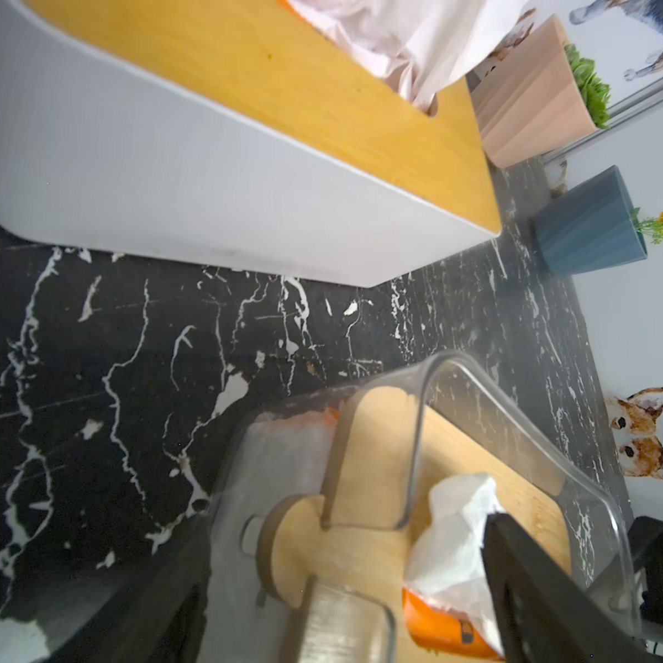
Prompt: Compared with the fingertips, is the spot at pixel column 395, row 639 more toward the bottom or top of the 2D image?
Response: bottom

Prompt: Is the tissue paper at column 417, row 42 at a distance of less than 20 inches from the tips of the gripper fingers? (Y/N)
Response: Y

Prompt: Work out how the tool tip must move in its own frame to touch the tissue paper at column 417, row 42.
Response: right: 1.1 inches, up: 4.6 inches and forward: 5.4 inches

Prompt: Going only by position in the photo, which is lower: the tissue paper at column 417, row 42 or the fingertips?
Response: the fingertips

